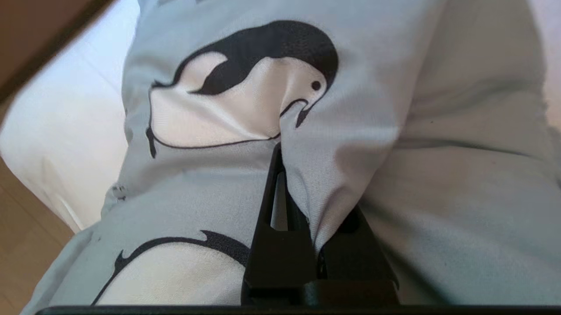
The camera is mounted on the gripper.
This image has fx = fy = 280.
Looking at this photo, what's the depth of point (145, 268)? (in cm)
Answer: Estimated at 11.2 cm.
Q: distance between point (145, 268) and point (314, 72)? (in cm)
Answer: Roughly 10.5 cm in a straight line.
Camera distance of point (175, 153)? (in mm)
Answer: Looks like 145 mm.
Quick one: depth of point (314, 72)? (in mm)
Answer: Depth: 118 mm.
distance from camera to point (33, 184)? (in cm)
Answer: Around 33.4 cm.
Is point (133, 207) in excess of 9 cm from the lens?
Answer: yes
